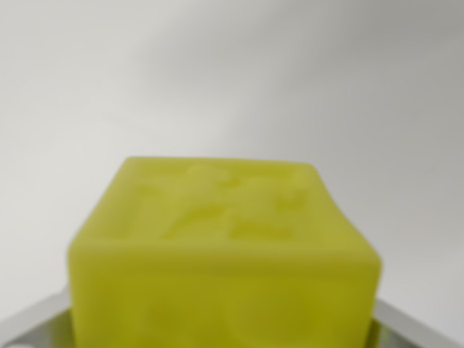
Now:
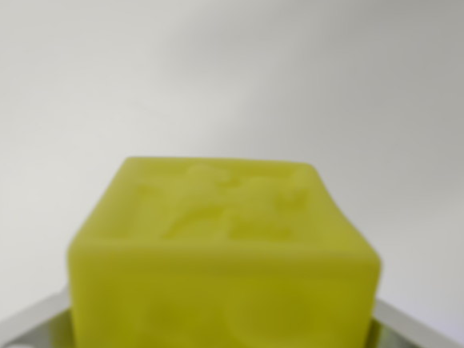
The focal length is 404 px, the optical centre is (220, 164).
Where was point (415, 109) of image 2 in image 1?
[459, 124]
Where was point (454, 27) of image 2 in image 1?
out of view
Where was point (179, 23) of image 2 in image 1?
[166, 18]
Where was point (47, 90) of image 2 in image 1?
[3, 101]
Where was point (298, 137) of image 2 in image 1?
[314, 158]
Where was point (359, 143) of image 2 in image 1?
[389, 166]
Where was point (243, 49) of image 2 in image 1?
[246, 50]
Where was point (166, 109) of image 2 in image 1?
[150, 124]
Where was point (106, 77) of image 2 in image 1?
[76, 85]
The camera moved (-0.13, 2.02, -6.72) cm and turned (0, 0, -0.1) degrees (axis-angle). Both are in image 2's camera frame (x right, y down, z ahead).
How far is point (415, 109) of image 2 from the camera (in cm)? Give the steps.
In image 1: (459, 124)
Lens distortion: small
Corrected for the turn = (459, 124) rotated by (0, 0, 0.1) degrees = (459, 124)
Disparity in x = 459 − 415 = 44 px
Pixels from centre = 459 − 220 = 239 px
Depth = (focal length × move right − pixels from centre × move ahead) / disparity = (404 × (-0.13) − 239 × (-6.72)) / 44 = (-52.52 − (-1606.08)) / 44 = 1553.56 / 44 = 35.3 cm
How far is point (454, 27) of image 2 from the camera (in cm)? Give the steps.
In image 1: out of view, so can't triangulate
Depth ≈ 33.2 cm
